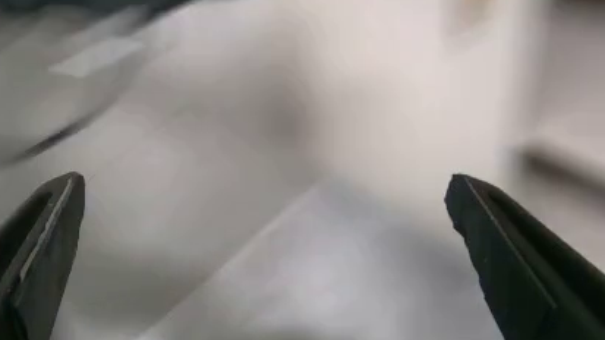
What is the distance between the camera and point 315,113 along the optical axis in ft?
2.960

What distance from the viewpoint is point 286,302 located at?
876 mm

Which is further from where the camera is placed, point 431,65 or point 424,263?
point 424,263

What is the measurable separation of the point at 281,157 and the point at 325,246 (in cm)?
20.8

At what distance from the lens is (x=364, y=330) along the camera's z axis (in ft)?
2.673

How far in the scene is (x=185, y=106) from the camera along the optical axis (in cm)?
81.5

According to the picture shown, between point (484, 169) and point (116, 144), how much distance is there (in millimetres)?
548

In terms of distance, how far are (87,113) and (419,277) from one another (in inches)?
24.33

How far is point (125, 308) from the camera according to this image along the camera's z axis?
939 millimetres

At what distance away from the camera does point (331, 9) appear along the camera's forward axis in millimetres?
653

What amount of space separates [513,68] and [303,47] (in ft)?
1.155

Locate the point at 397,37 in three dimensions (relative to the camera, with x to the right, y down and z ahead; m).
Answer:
(0.109, -0.155, 0.596)

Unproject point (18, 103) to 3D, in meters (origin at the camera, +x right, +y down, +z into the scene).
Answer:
(-0.414, -0.099, 0.655)

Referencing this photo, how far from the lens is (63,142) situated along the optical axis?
71.8 cm

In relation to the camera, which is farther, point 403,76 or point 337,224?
point 337,224

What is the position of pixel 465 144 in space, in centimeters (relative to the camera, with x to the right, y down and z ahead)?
(19.7, -3.1, 63.2)

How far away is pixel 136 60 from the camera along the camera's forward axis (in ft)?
2.385

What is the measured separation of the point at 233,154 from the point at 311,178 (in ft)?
0.640

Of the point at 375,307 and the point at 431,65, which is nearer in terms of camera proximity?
the point at 431,65

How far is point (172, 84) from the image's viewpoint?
2.564 ft

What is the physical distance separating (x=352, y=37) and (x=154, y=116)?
0.345 metres
